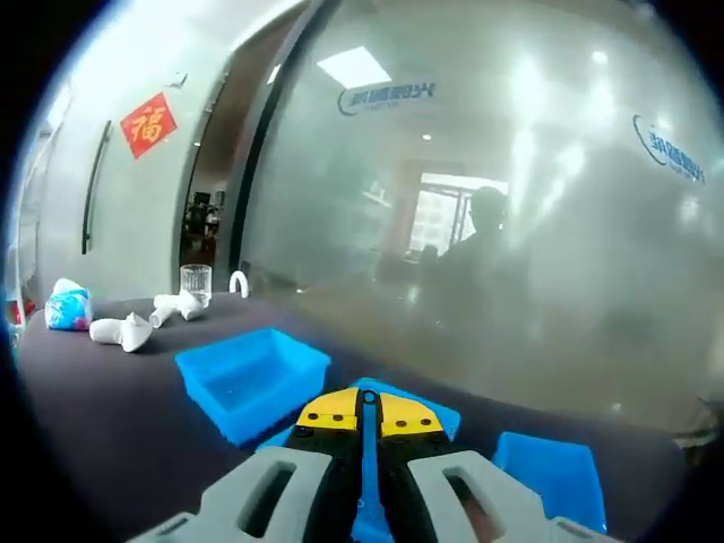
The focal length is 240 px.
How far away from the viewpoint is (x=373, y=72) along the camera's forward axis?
0.410 metres

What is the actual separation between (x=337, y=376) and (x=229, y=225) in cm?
57.4

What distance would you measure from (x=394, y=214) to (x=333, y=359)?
27.5 centimetres

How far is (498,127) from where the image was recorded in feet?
1.011

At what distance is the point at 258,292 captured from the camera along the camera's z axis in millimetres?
634

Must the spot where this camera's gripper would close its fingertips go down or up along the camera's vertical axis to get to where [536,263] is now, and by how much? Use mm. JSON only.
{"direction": "up", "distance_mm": 79}

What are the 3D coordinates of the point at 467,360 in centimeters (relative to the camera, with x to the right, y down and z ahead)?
(15.7, 13.8, 36.9)

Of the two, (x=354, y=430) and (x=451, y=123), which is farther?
(x=451, y=123)

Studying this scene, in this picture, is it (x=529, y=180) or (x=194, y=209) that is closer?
(x=529, y=180)

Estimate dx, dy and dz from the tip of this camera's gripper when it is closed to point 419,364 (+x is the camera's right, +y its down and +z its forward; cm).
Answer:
(6.9, 10.2, 28.6)

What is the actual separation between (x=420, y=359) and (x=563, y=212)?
0.353 metres

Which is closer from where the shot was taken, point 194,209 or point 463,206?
point 463,206

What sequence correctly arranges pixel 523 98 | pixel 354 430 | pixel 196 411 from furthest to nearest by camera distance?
pixel 523 98
pixel 196 411
pixel 354 430

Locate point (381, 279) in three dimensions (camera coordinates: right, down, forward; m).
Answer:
(0.012, 0.002, 0.440)

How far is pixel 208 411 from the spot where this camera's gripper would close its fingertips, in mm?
206

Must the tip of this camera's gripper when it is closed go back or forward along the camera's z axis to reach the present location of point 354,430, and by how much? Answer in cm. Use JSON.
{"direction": "back", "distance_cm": 5.6}

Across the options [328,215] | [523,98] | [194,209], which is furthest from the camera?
[194,209]

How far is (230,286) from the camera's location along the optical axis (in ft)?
2.084

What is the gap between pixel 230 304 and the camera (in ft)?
1.645

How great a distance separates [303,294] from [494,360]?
1.405 feet

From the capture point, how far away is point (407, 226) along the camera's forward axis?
1.335 ft

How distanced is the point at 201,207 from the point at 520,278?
1.706m

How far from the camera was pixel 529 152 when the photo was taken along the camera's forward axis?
0.288 m

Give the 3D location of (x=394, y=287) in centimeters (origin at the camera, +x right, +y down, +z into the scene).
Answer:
(3.4, 1.6, 42.9)

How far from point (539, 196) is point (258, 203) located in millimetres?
687

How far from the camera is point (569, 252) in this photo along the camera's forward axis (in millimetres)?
275

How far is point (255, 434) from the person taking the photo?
0.181 metres
